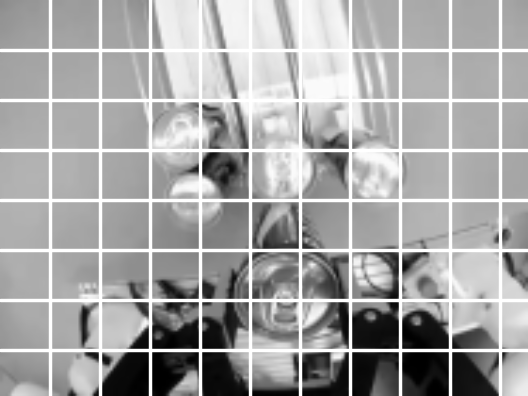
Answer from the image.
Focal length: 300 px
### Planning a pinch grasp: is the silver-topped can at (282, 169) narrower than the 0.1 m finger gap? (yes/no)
Yes.

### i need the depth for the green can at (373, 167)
About 0.217 m.

